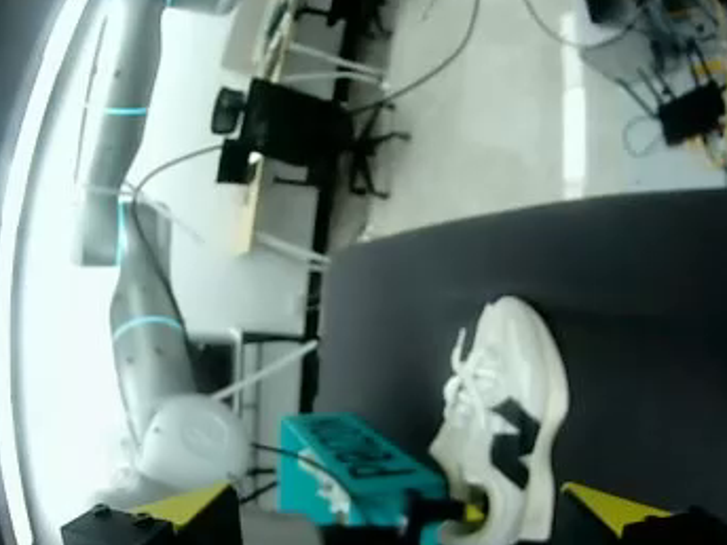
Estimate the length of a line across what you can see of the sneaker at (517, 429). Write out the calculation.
Actual size ≈ 12.6 cm
Endpoints: (444, 419), (557, 435)
Size in the image = √((557 - 444)² + (435 - 419)²) = 114 px
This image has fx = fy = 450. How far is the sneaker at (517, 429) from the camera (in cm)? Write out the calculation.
Depth = focal length × actual size / size in the image = 450 × 12.6 / 114 = 49.7 cm
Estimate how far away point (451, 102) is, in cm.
206.7
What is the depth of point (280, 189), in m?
3.192
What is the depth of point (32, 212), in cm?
233.8
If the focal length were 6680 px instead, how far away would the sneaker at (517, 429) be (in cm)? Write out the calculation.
Depth = focal length × actual size / size in the image = 6680 × 12.6 / 114 = 738.3 cm
